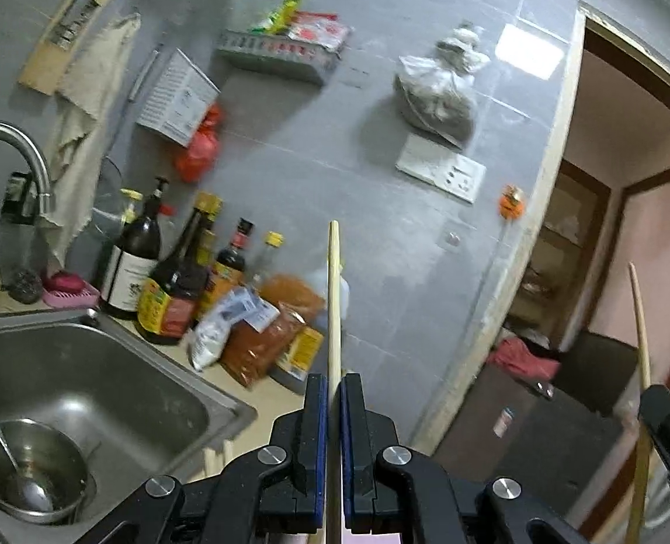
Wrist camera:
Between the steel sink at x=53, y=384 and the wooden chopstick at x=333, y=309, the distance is 543 mm.
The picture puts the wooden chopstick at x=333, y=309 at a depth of 148 mm.
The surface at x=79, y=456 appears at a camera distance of 328 mm.
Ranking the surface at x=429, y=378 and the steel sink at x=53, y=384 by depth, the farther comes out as the surface at x=429, y=378.
